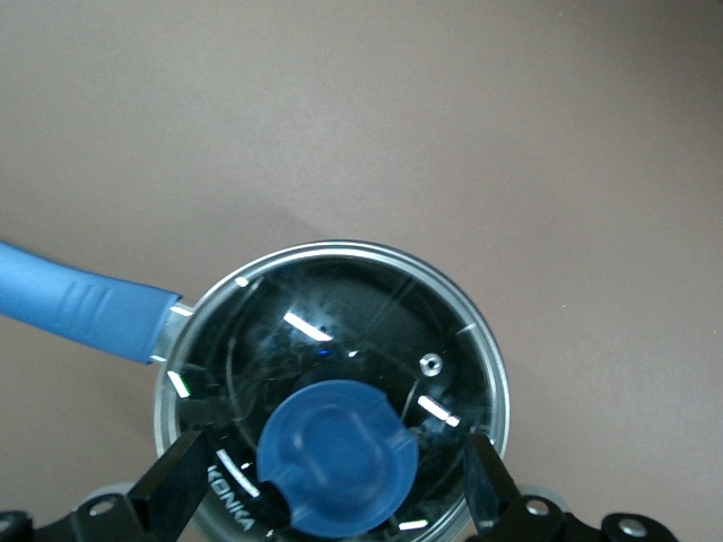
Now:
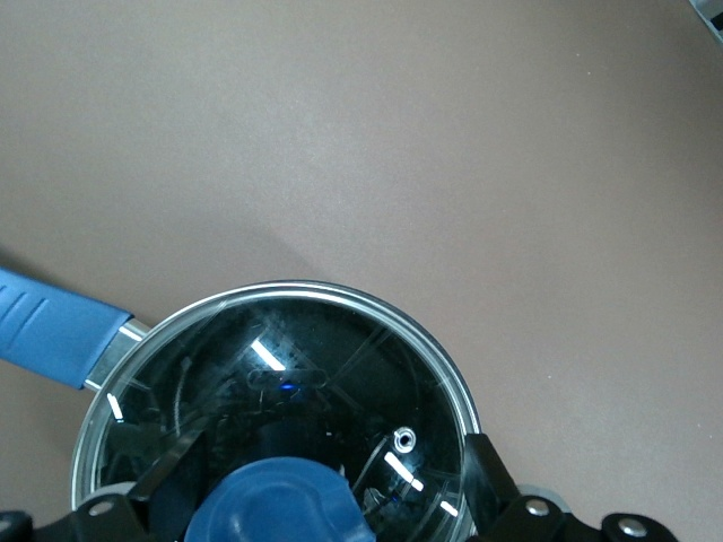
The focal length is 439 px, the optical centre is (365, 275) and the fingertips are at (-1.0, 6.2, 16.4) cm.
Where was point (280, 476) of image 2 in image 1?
[327, 397]
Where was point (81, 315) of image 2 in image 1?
[139, 300]
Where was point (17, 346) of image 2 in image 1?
[94, 331]
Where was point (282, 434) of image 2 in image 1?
[325, 374]
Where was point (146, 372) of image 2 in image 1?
[199, 342]
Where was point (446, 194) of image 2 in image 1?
[441, 152]
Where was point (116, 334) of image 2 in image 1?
[170, 313]
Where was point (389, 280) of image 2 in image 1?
[400, 238]
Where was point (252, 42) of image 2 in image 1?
[242, 41]
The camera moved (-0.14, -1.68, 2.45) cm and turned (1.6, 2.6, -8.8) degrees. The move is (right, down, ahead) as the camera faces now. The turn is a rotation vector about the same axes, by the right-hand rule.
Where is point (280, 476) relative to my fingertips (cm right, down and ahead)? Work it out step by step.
In image 1: (327, 397)
Lens distortion: small
With the camera's turn undone = (327, 397) rotated by (-1.6, -2.6, 8.8) degrees = (287, 402)
Disparity in y = 402 − 476 = -74 px
Pixels from centre = 402 − 275 = 127 px
Depth = (focal length × move down − pixels from centre × move ahead) / disparity = (439 × (-1.68) − 127 × 2.45) / (-74) = (-737.52 − 311.15) / (-74) = -1048.67 / (-74) = 14.2 cm
Right of the camera = (x − centre x) × depth / focal length = (280 − 365) × 14.2 / 439 = -2.7 cm
Down from the camera = (y − centre y) × depth / focal length = (476 − 275) × 14.2 / 439 = 6.5 cm
From the fingertips = (right, down, depth) − fingertips = (-2.7, 6.5, 14.2) − (-1.0, 6.2, 16.4) = (-1.7, 0.3, -2.2) cm
Is that point where the fingertips would close? yes
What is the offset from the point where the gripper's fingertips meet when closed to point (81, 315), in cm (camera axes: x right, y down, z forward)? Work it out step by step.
In image 1: (139, 300)
Lens distortion: small
With the camera's turn undone = (139, 300) rotated by (-1.6, -2.6, 8.8) degrees = (111, 276)
Disparity in y = 276 − 315 = -39 px
Pixels from centre = 276 − 275 = 1 px
Depth = (focal length × move down − pixels from centre × move ahead) / disparity = (439 × (-1.68) − 1 × 2.45) / (-39) = (-737.52 − 2.45) / (-39) = -739.97 / (-39) = 19.0 cm
Right of the camera = (x − centre x) × depth / focal length = (81 − 365) × 19.0 / 439 = -12.3 cm
Down from the camera = (y − centre y) × depth / focal length = (315 − 275) × 19.0 / 439 = 1.7 cm
From the fingertips = (right, down, depth) − fingertips = (-12.3, 1.7, 19.0) − (-1.0, 6.2, 16.4) = (-11.3, -4.5, 2.6) cm
Is that point where the fingertips would close? no
